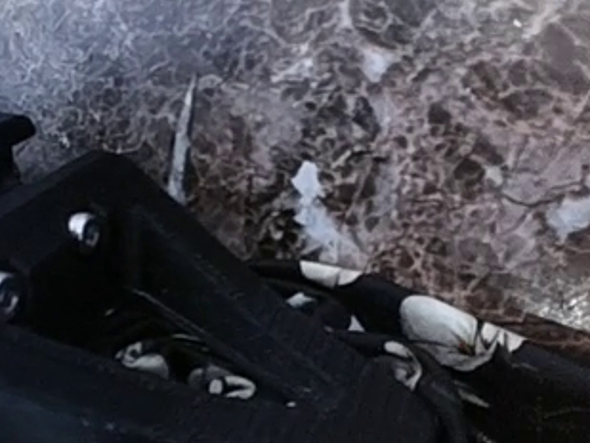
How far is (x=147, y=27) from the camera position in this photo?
12.8 centimetres

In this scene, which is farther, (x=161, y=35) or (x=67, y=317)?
(x=161, y=35)

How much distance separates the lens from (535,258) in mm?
89

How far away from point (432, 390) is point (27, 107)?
0.434 ft

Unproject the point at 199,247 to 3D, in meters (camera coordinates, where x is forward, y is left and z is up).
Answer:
(0.107, 0.016, -0.004)

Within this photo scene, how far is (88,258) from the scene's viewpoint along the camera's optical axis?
0.102m

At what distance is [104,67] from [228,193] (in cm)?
4.4

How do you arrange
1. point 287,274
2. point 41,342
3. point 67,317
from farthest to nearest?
point 287,274 → point 67,317 → point 41,342

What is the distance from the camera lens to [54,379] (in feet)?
0.241

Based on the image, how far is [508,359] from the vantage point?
3.60 inches

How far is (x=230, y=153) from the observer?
4.83 inches

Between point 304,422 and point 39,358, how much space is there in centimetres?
3.5

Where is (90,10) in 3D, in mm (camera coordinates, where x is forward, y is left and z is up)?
(139, 45, 49)

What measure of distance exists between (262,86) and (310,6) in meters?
0.018

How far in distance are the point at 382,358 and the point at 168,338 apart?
0.035 m

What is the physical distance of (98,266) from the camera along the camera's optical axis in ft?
0.341

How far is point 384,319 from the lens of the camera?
0.350 feet

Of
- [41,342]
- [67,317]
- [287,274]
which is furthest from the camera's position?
[287,274]

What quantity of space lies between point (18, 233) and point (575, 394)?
0.276 ft

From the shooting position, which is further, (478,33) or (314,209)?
(314,209)

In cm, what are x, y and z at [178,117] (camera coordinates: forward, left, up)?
(12.9, 2.3, 2.1)

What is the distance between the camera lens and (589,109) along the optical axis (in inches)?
3.12

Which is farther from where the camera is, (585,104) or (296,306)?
(296,306)
